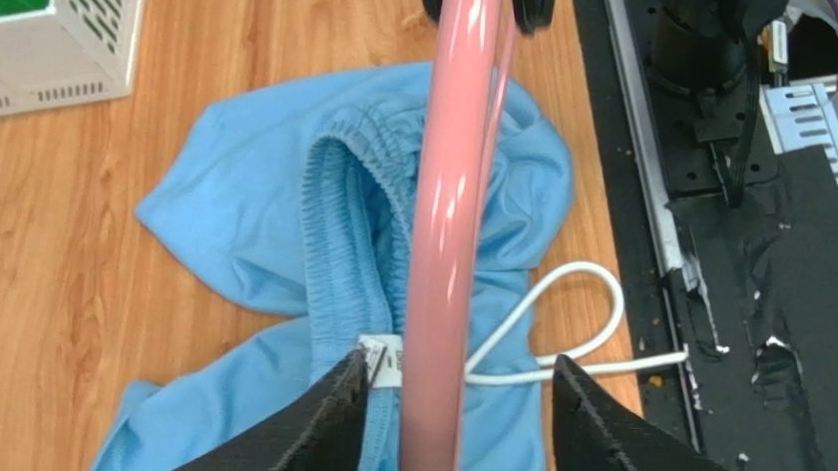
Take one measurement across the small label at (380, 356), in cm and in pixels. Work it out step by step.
Real span ≈ 2.9 cm
Edges: (380, 334), (380, 387)
Span in the image = 387 − 334 = 53 px
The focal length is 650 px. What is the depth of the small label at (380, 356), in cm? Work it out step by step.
Depth = focal length × real span ÷ span in the image = 650 × 2.9 ÷ 53 = 35.6 cm
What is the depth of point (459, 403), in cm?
12.4
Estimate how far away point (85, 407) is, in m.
0.43
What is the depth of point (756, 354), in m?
0.38
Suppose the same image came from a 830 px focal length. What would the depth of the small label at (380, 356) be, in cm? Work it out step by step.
Depth = focal length × real span ÷ span in the image = 830 × 2.9 ÷ 53 = 45.4 cm
